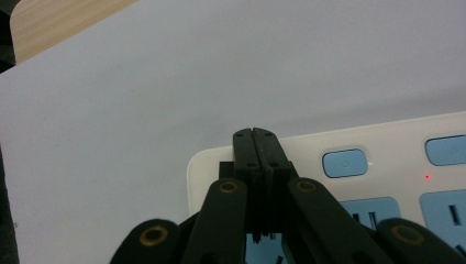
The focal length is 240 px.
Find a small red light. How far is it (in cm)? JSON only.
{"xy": [426, 177], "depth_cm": 9.7}
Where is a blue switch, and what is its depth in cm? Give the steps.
Location: (343, 164)
Edge pixels: (323, 166), (366, 161)
Size in the image = sqrt((366 - 323)^2 + (166 - 161)^2) = 43 px
Physical size ≈ 1.8 cm
Distance from the camera = focal length * physical size / size in the image = 240 * 1.8 / 43 = 10.0 cm
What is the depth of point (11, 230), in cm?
16.8
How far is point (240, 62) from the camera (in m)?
0.157
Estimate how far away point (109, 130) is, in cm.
16.8
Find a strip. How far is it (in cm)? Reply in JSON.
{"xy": [386, 146], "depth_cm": 10.2}
